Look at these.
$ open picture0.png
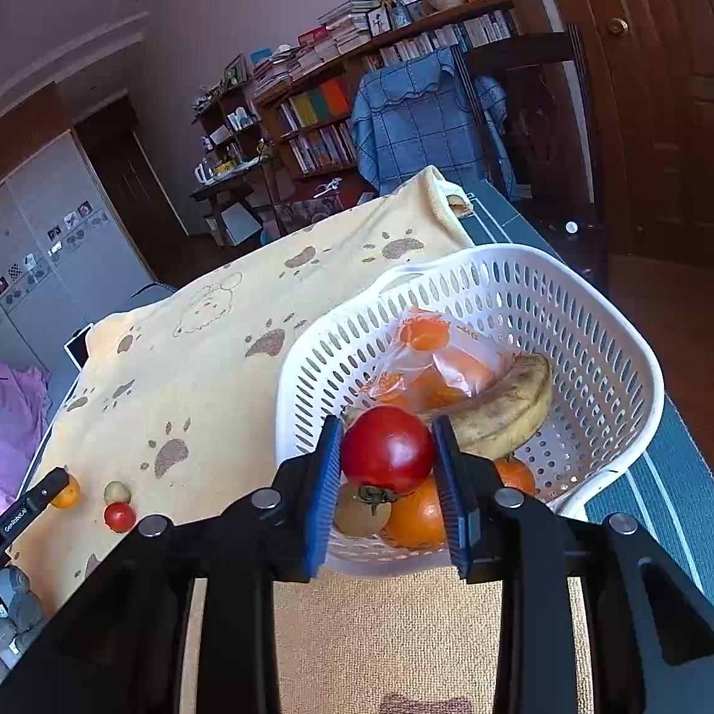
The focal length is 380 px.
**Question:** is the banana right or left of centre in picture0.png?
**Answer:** right

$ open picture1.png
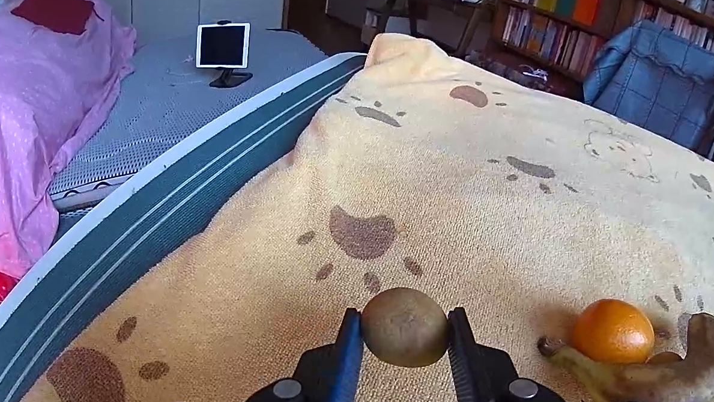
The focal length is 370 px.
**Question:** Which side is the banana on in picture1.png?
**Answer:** right

